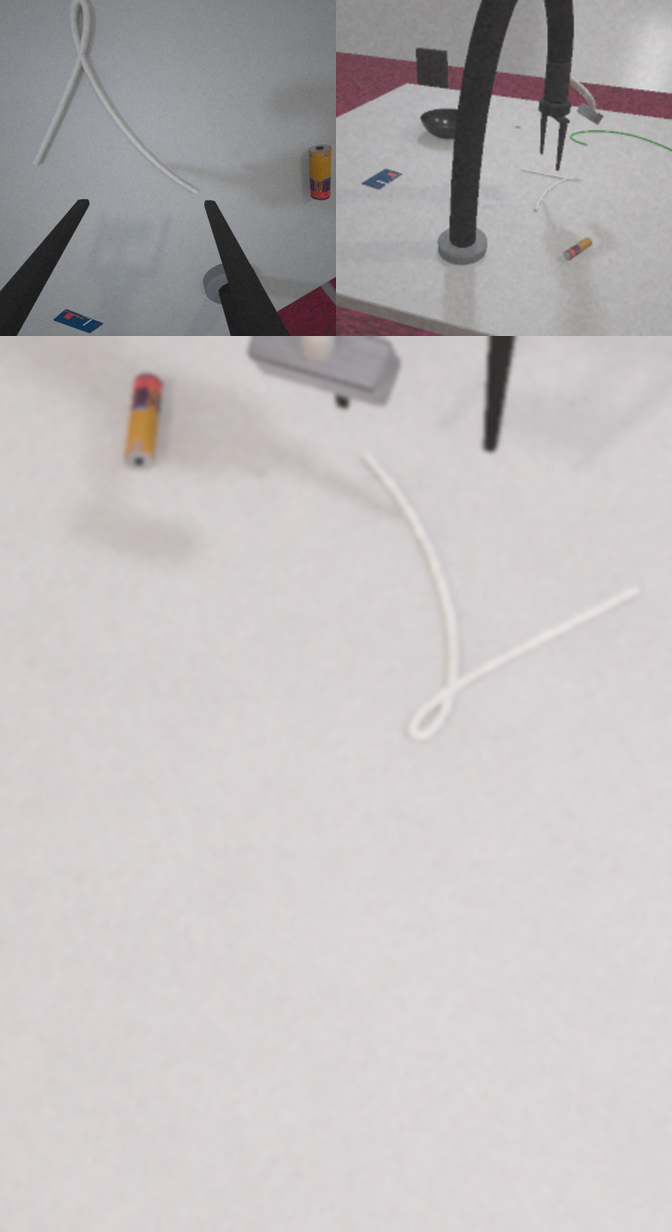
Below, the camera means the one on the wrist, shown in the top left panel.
- Gripper needs to face the card at <77, 321>. What's the shift across and up/down? (Unit: centimetres)
- left by 16.3 cm, down by 35.7 cm
- Could you tell me how far to the left or right the battery at <320, 171> is from the fingers? (Unit: centimetres)
- right by 18.3 cm
- Forward gap along the tool axis between gripper tips and the card at <77, 321>? (Unit: centimetres)
- around 7.6 cm
- gripper pushed 6 cm where it points... still short of the battery at <320, 171>?
- yes
